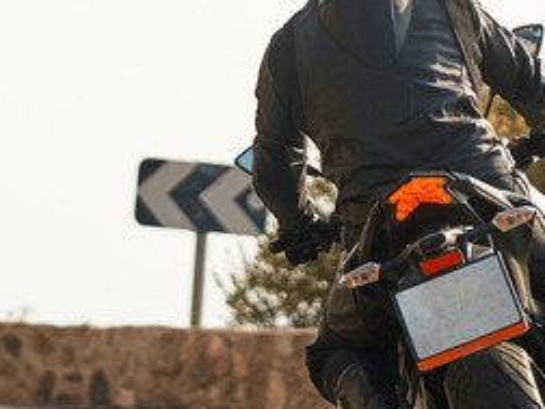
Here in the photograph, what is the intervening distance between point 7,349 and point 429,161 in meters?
10.7

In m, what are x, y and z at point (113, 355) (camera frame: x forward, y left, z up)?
(14.45, 1.20, -1.14)

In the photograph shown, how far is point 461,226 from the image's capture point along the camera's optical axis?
446cm

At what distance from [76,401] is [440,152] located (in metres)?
10.1

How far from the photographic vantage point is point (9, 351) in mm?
15067

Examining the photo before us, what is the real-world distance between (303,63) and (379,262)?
0.65m

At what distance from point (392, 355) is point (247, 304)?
116 ft

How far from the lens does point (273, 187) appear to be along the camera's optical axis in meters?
5.10

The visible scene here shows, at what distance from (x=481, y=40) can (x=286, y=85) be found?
1.74 feet

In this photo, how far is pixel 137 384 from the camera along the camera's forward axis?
1430 cm

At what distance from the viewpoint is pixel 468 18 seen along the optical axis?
500 cm

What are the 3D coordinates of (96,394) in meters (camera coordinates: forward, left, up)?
(14.49, 1.33, -1.44)

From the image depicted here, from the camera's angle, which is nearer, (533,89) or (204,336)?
(533,89)

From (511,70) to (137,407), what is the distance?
948 centimetres

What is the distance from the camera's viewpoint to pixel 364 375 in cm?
467

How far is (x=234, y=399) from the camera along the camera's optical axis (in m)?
13.8

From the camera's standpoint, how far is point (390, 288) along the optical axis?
4521 millimetres

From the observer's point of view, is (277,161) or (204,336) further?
(204,336)

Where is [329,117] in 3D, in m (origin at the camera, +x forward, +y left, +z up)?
(4.85, -0.15, 0.22)

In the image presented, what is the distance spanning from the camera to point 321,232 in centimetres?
520
